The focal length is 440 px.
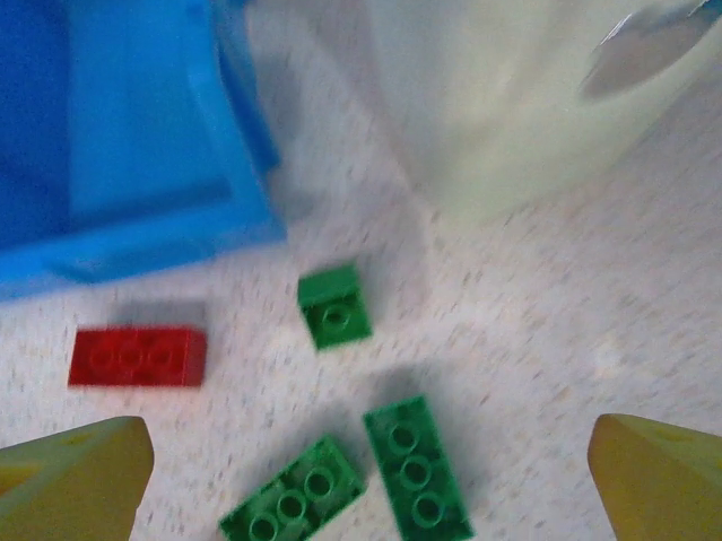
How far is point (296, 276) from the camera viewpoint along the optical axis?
0.828ft

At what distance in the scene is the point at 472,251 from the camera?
0.25 metres

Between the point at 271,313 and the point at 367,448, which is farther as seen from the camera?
the point at 271,313

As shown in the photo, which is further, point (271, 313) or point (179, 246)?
point (271, 313)

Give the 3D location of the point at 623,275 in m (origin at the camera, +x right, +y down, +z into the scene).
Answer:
(0.140, 0.002, 0.234)

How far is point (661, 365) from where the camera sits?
0.22m

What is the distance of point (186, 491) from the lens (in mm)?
226

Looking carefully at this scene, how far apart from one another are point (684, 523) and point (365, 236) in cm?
20.2

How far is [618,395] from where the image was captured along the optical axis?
0.22 meters

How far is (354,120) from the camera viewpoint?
27.6 cm

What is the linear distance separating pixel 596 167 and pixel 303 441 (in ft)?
0.67

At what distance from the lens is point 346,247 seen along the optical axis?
0.25m

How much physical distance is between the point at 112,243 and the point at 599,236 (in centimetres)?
24.9

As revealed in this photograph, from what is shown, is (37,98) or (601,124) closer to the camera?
(601,124)

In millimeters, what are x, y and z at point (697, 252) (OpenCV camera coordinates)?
(180, -10, 233)

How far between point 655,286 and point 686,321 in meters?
0.02

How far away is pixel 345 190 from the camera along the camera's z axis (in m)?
0.26
